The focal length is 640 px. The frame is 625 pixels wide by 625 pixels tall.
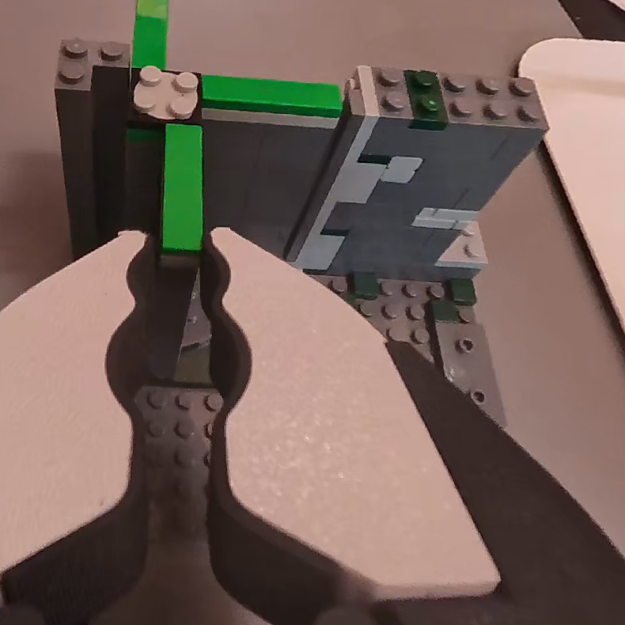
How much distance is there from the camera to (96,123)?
0.468 feet

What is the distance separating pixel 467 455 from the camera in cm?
8.4

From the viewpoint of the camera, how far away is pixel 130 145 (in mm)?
136

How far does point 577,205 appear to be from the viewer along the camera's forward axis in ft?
0.832

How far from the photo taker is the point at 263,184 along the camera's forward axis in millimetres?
163

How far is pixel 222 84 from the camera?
0.462 ft

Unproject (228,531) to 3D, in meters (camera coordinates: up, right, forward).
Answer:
(-0.024, -0.010, 0.073)

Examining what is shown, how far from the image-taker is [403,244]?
0.196 metres

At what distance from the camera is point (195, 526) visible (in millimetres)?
166

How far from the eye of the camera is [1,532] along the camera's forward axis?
64 millimetres
